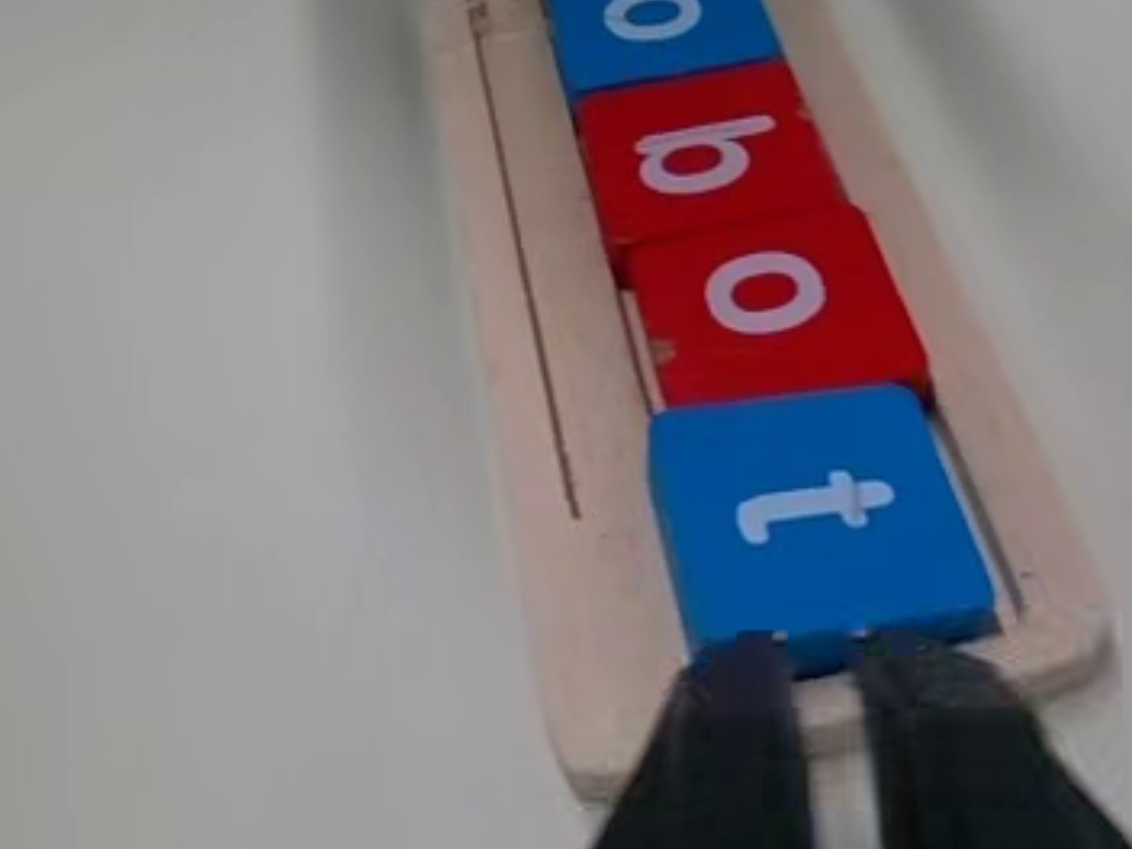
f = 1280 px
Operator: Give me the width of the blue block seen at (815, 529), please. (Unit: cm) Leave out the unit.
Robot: 2.8
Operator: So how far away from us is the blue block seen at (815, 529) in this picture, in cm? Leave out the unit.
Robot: 11.9
